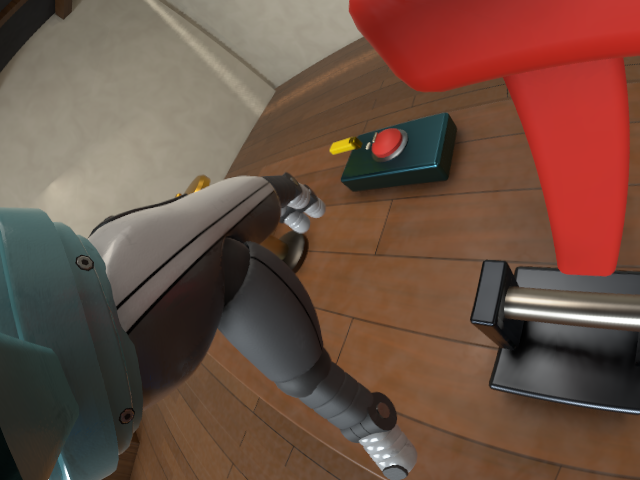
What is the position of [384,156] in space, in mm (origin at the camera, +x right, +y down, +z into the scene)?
(144, -187, 671)

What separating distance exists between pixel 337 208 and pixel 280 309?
2.451 ft

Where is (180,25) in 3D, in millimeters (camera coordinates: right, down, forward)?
(-2275, -3497, 3887)

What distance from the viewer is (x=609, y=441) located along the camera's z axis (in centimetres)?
20.5

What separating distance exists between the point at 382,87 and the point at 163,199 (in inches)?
126.82

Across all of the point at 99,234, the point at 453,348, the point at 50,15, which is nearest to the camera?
the point at 99,234

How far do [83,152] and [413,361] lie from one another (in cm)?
447.4

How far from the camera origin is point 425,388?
437 millimetres

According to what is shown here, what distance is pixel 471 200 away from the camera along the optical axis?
540mm

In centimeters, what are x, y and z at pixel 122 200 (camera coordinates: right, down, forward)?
(-266.1, -53.2, 359.9)

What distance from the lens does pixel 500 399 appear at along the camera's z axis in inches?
13.64

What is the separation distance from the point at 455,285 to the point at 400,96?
224.1 cm

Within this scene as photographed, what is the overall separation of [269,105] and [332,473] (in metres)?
5.13

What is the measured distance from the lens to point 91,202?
3.31 metres

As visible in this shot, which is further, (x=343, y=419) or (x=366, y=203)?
(x=366, y=203)

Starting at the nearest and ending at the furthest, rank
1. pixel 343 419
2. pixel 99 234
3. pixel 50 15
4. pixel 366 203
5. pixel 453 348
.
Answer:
pixel 99 234, pixel 343 419, pixel 453 348, pixel 366 203, pixel 50 15

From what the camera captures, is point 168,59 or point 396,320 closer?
point 396,320

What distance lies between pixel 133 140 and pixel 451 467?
15.252 feet

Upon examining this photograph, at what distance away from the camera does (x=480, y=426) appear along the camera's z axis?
0.34 metres

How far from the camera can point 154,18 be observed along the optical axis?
358.2cm

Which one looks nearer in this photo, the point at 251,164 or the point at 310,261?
the point at 310,261

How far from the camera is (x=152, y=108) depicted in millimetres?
3784

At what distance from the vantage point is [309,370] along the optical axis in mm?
97
